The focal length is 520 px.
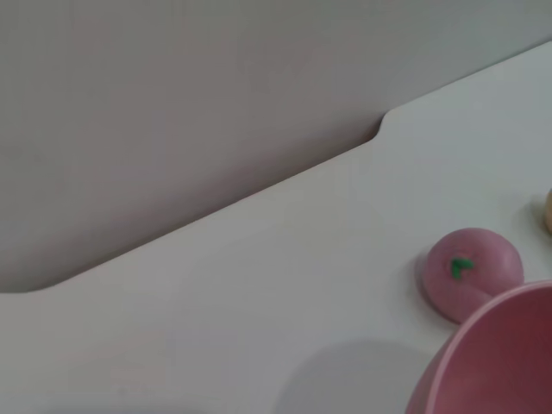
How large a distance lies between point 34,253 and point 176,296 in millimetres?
94

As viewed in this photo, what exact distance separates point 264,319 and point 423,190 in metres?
0.194

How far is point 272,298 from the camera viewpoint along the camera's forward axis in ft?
1.147

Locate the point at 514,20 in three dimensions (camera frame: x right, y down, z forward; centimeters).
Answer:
(26.9, -20.9, 58.5)

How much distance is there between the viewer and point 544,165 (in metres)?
0.495

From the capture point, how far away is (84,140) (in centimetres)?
30.7

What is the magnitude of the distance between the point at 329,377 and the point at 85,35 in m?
0.233

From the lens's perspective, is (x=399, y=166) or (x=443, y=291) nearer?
(x=443, y=291)

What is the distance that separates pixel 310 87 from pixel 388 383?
0.748 feet

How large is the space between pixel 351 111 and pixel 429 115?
0.097 meters

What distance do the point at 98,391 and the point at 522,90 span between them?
52.7 cm

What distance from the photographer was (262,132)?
1.358 feet

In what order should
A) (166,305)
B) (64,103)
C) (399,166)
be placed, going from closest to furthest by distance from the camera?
(64,103), (166,305), (399,166)

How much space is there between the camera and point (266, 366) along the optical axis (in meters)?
0.316

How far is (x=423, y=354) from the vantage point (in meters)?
0.336

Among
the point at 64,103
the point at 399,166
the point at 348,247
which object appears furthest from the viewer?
the point at 399,166

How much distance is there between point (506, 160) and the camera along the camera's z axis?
0.492m

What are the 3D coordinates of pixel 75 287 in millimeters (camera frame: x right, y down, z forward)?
(-124, 50, 336)

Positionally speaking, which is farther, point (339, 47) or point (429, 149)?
point (429, 149)

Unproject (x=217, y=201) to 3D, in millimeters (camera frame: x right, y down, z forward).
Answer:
(-43, -6, 433)

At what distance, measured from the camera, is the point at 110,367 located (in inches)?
11.93

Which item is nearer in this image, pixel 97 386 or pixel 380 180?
pixel 97 386

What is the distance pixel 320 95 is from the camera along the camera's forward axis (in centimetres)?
43.3
